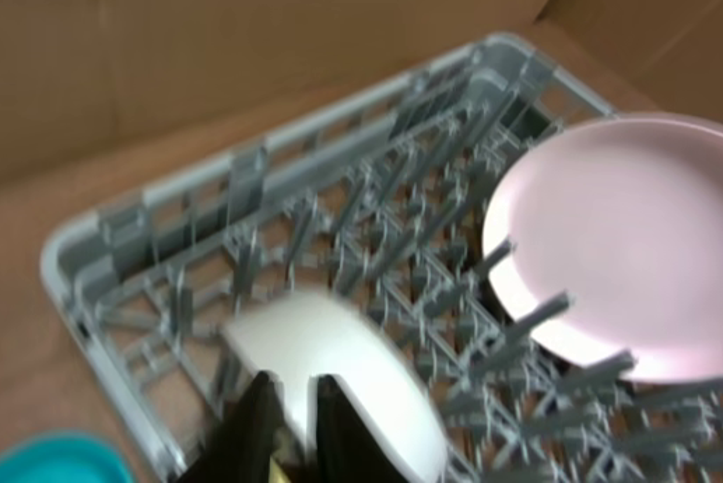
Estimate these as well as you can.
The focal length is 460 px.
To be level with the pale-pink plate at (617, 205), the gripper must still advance 224 mm.
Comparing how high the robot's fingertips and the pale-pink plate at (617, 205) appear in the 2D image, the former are lower.
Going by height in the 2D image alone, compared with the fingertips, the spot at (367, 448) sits lower.
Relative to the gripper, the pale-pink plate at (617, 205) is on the right.
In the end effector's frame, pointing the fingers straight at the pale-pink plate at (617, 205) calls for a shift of 227 mm right and 50 mm down.
